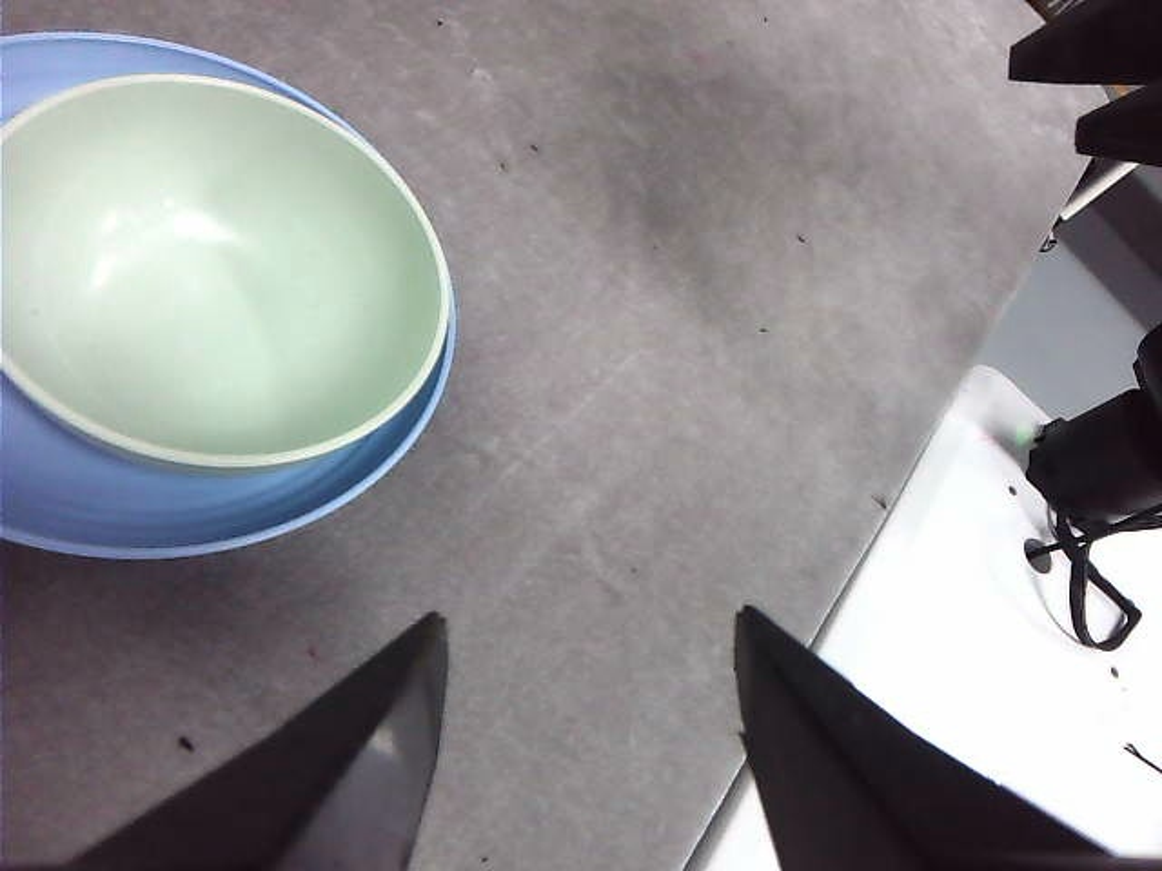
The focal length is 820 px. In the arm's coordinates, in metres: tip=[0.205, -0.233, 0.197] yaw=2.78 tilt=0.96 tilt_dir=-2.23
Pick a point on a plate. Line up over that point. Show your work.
Plate: at (109, 499)
Going straight down, the gripper lands at: (387, 798)
Error right in the image ≈ -0.094 m
Error up in the image ≈ 0.069 m
Image right, in the arm's axes = (cos(yaw), sin(yaw)) = (cos(2.78), sin(2.78)) = (-0.935, 0.354)
Image up, in the arm's axes = (-sin(yaw), cos(yaw)) = (-0.354, -0.935)
Move = error right * image right + error up * image up = -0.094 * (-0.935, 0.354) + 0.069 * (-0.354, -0.935) = (0.063, -0.098) m
Target = tip + move = (0.205, -0.233) + (0.063, -0.098) = (0.268, -0.331) m
Length of the move = sqrt(0.063^2 + (-0.098)^2) = 0.117 m
Lined up before moving (within 0.02 m)? 0.117 >= 0.02, so no
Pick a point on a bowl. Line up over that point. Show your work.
Bowl: at (209, 262)
Going straight down, the gripper lands at: (387, 798)
Error right in the image ≈ -0.089 m
Error up in the image ≈ 0.168 m
Image right, in the arm's axes = (cos(yaw), sin(yaw)) = (cos(2.78), sin(2.78)) = (-0.935, 0.354)
Image up, in the arm's axes = (-sin(yaw), cos(yaw)) = (-0.354, -0.935)
Move = error right * image right + error up * image up = -0.089 * (-0.935, 0.354) + 0.168 * (-0.354, -0.935) = (0.024, -0.189) m
Target = tip + move = (0.205, -0.233) + (0.024, -0.189) = (0.229, -0.422) m
Length of the move = sqrt(0.024^2 + (-0.189)^2) = 0.191 m
Lined up before moving (within 0.02 m)? 0.191 >= 0.02, so no
